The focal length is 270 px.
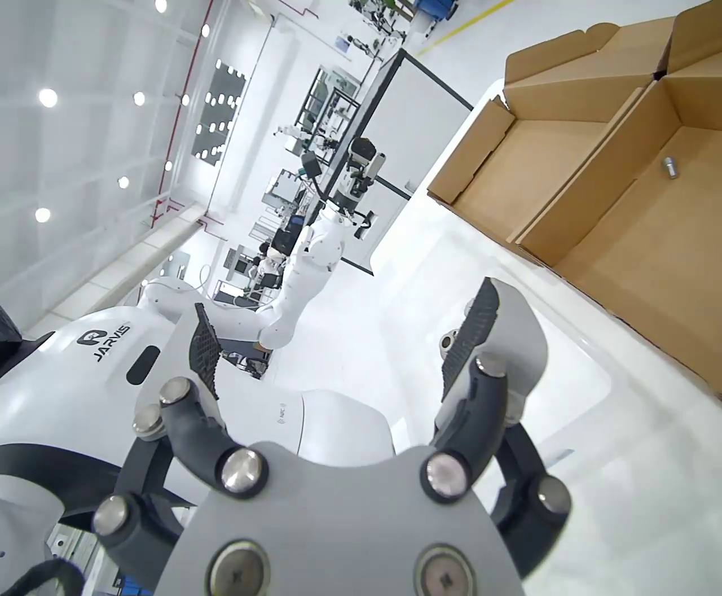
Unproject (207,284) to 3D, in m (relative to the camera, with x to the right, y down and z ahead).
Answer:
(-3.195, -0.088, 6.282)

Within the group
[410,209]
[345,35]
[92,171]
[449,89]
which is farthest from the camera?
[345,35]

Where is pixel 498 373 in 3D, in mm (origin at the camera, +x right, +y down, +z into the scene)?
(44, 24, 75)

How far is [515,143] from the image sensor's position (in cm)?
48.7

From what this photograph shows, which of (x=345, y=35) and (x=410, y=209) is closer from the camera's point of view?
(x=410, y=209)

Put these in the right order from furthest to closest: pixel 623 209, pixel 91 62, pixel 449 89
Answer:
1. pixel 91 62
2. pixel 449 89
3. pixel 623 209

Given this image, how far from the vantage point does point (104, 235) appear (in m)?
5.134

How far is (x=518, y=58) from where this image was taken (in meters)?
0.466

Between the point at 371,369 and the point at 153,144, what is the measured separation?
242.96 inches

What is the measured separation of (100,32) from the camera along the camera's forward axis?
3312 millimetres

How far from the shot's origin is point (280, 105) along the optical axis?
5.482 metres

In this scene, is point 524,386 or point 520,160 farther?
point 520,160

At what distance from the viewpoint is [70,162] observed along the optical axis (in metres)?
3.884

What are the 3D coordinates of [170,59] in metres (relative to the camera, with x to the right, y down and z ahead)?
(-3.120, -4.114, 4.587)

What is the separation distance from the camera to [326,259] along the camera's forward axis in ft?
2.071

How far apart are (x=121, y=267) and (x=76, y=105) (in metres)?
2.980

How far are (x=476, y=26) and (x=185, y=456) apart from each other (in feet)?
13.772

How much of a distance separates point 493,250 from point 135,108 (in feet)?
20.967

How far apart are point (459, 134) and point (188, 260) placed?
6.763 meters

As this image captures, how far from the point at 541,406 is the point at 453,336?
0.519ft

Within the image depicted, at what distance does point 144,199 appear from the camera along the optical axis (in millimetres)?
5699

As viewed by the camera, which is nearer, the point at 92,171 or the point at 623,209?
the point at 623,209

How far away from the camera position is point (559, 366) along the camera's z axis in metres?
0.276
